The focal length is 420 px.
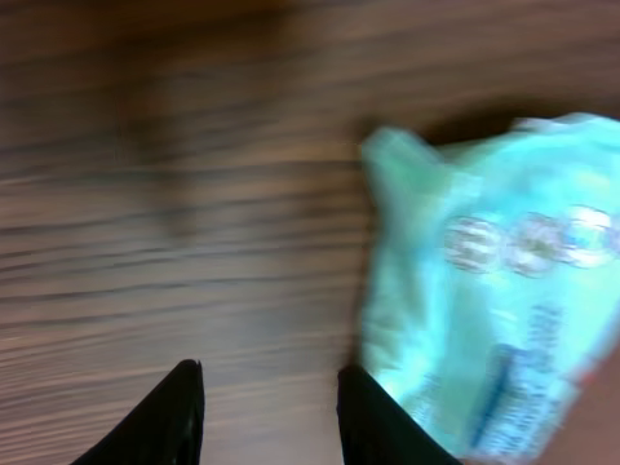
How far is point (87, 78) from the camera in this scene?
0.080m

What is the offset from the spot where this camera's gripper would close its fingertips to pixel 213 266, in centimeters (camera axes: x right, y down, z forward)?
(-1.9, -2.5, 2.0)

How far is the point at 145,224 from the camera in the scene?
0.102 metres

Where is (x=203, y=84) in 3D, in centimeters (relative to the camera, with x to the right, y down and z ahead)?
(-2.2, -3.1, 8.6)

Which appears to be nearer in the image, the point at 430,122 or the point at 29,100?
the point at 29,100

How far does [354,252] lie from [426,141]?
0.037m

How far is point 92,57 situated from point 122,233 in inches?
1.65

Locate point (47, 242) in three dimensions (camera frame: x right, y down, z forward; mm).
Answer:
(-64, 2, 97)

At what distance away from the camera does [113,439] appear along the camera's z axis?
5.8cm

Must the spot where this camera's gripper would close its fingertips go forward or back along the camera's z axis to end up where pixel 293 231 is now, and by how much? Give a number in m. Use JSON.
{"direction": "forward", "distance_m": 0.020}

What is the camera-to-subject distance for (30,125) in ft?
0.268

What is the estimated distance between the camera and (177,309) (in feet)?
0.394

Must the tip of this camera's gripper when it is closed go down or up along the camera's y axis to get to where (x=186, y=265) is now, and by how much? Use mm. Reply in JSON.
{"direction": "up", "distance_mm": 25}

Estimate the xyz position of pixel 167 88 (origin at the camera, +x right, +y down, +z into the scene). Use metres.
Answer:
(-0.030, -0.030, 0.085)

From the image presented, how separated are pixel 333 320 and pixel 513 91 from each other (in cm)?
8.4

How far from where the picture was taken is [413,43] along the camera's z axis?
93 millimetres

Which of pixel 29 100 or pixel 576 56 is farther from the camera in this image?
pixel 576 56

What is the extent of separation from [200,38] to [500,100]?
0.242ft

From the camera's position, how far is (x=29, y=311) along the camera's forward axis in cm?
10.8

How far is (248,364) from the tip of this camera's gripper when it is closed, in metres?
0.051

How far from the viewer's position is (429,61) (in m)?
0.097

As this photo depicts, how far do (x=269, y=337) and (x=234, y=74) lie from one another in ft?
0.276

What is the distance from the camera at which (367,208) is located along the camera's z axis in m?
0.116

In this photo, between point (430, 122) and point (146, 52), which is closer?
point (146, 52)

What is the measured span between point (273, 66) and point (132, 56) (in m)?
0.029
